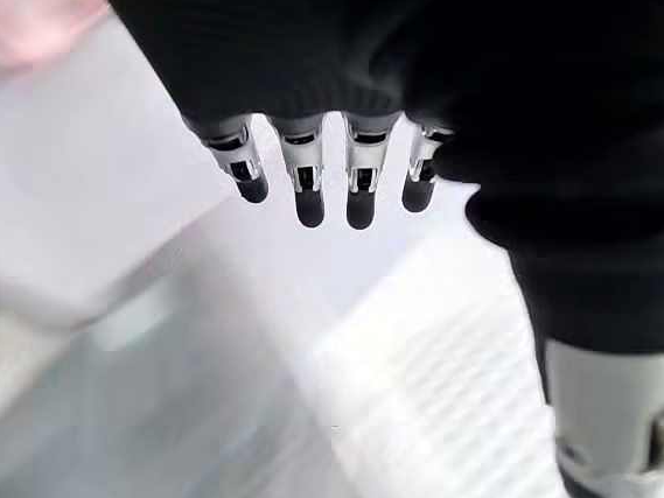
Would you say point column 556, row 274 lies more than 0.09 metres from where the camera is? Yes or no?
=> No.
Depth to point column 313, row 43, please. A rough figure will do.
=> 0.08 metres.
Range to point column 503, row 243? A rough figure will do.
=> Estimated at 0.07 metres.
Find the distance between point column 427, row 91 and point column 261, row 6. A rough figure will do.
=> It comes to 0.03 metres.
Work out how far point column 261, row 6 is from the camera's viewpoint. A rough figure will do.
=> Around 0.07 metres.
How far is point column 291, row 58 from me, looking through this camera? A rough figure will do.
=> I'd say 0.08 metres.
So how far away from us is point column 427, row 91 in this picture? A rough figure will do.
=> Roughly 0.07 metres.
